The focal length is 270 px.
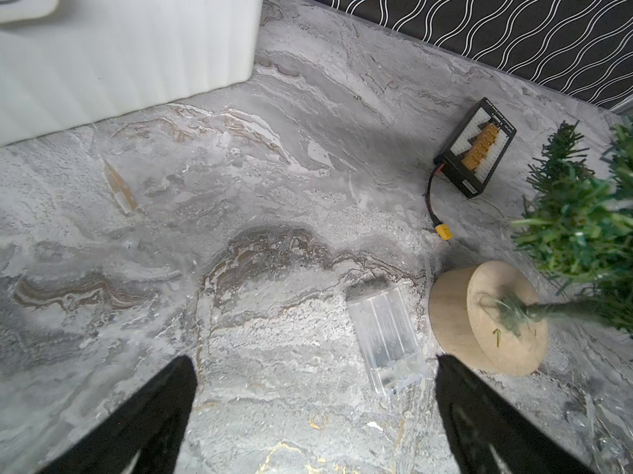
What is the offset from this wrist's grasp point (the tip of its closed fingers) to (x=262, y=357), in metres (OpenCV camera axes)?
(-0.045, 0.046, 0.125)

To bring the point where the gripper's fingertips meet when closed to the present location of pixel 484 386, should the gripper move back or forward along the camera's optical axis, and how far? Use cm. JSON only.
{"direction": "back", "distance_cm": 2.0}

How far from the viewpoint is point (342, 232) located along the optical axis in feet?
0.899

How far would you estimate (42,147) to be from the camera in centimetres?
21.2

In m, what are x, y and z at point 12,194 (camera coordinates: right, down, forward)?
(-0.228, -0.030, 0.199)

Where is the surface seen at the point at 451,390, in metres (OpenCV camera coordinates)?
(0.044, 0.047, 0.088)

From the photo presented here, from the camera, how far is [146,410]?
74 millimetres

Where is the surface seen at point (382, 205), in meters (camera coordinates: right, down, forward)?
(0.075, -0.034, 0.298)

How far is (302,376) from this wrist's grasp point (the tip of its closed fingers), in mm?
145

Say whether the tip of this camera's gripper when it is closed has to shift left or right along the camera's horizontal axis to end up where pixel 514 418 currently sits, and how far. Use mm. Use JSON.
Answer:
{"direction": "right", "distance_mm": 48}

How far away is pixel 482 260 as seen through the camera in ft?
1.055

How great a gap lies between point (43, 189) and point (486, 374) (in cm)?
43.0

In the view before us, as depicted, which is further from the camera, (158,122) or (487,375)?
(487,375)

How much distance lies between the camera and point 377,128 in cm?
32.6

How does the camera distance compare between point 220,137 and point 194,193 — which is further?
point 220,137

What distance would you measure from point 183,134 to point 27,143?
4.51 inches

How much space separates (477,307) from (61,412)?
0.318m

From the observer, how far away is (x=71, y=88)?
183mm

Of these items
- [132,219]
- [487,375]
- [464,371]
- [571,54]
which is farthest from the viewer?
[571,54]

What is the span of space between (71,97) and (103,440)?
22.9 centimetres

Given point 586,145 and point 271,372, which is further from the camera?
point 586,145

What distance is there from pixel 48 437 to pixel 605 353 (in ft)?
1.831

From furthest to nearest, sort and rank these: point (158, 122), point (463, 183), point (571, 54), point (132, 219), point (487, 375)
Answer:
point (571, 54) → point (463, 183) → point (487, 375) → point (158, 122) → point (132, 219)

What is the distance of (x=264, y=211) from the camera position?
25.4cm

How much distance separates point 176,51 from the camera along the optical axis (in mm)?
200

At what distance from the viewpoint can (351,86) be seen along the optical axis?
0.332 metres

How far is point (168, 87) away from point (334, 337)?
10.06 inches
